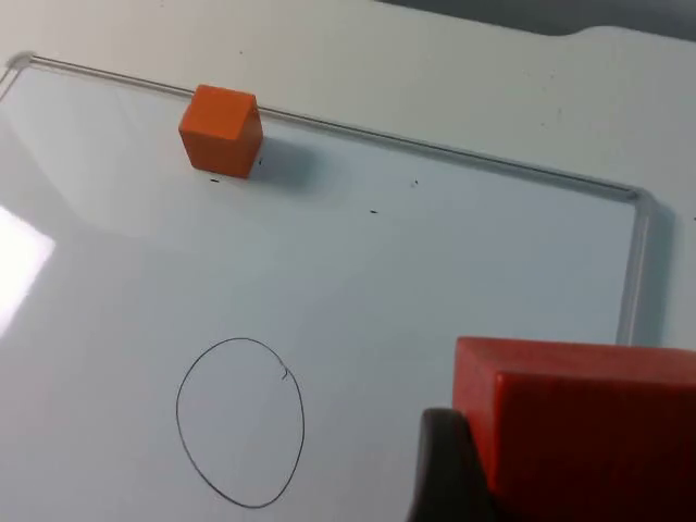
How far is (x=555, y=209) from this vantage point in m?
0.535

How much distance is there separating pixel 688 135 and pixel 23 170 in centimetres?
57.1

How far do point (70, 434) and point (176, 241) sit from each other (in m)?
0.165

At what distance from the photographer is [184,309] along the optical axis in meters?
0.510

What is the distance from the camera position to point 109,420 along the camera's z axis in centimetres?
47.4

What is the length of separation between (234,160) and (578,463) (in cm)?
48.3

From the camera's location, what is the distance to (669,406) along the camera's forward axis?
87mm

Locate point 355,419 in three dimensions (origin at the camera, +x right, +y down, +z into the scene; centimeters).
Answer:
(0.6, 9.7, 46.5)

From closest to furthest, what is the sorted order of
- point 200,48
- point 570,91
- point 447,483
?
point 447,483 → point 570,91 → point 200,48

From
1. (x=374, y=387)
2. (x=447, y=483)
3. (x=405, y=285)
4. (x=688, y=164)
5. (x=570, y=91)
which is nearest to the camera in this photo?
(x=447, y=483)

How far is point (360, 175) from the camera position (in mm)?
559

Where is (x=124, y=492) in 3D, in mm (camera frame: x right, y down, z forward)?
(-150, 143, 451)

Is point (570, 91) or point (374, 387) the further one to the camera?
point (570, 91)

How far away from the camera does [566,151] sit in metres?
0.566

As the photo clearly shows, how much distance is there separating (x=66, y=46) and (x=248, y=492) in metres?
0.472

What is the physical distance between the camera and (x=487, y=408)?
9.4cm

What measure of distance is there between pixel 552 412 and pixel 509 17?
2.244 feet

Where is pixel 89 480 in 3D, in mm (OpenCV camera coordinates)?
(-175, 136, 456)

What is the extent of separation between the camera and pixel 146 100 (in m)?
0.610

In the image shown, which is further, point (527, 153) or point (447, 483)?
point (527, 153)

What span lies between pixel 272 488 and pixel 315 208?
0.224m

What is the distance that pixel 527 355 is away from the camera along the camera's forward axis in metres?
0.108

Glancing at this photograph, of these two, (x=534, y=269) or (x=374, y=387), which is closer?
(x=374, y=387)
